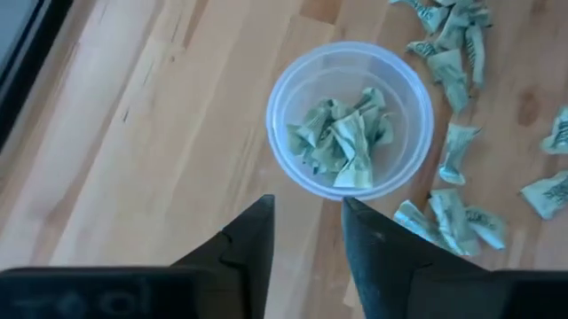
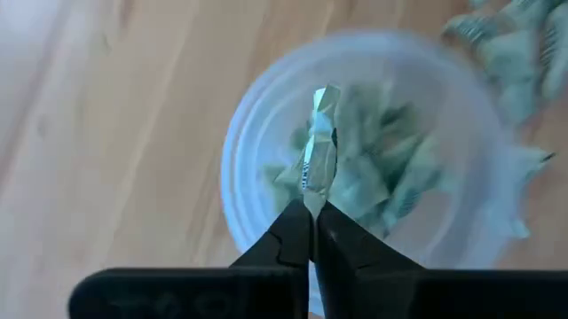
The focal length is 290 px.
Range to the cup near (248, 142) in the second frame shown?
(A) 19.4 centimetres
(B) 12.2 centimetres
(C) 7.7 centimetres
A
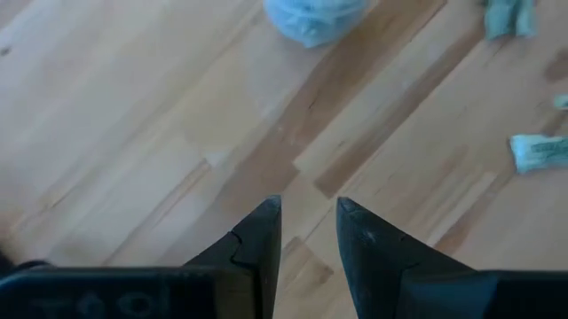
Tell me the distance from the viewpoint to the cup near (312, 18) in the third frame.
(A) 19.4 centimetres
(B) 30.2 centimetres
A
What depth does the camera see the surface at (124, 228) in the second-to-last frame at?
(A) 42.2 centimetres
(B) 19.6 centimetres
B
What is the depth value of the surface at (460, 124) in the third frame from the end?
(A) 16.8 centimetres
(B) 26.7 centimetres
B
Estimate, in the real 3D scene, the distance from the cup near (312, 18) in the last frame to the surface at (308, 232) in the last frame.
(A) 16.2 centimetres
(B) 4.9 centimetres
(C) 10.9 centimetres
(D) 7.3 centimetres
A
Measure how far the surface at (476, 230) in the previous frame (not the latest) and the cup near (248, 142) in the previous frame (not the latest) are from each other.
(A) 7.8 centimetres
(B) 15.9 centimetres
B
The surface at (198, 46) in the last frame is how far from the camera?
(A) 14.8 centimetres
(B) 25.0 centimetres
B
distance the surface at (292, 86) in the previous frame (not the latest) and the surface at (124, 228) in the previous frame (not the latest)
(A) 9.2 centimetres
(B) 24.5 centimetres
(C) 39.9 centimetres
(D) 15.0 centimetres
D
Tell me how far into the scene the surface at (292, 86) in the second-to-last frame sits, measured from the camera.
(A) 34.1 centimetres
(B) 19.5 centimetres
B
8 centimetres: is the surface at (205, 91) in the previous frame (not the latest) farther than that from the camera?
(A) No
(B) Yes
B
